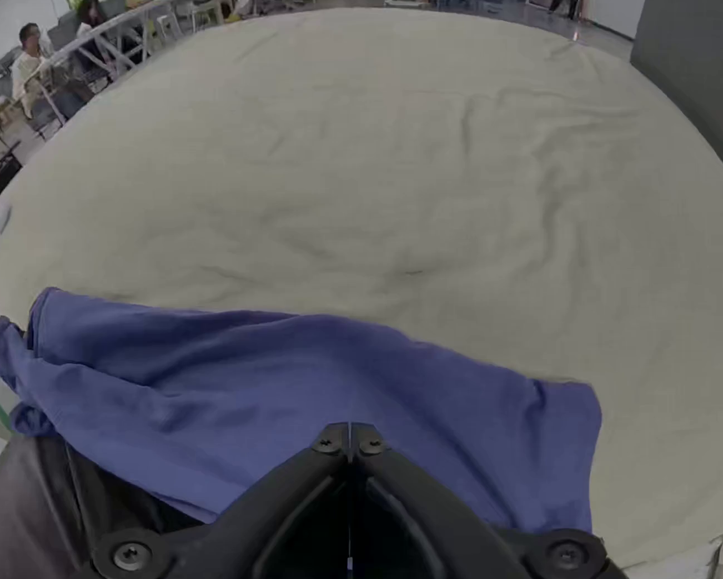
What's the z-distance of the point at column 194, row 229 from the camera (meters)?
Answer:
0.309 m
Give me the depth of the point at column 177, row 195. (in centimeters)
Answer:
34.1 cm
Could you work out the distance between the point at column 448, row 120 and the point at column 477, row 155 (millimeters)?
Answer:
86 mm
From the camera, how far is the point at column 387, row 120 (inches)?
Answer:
15.4 in
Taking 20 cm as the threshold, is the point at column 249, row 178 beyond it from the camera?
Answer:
Yep
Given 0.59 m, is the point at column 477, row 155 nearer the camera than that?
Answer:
Yep
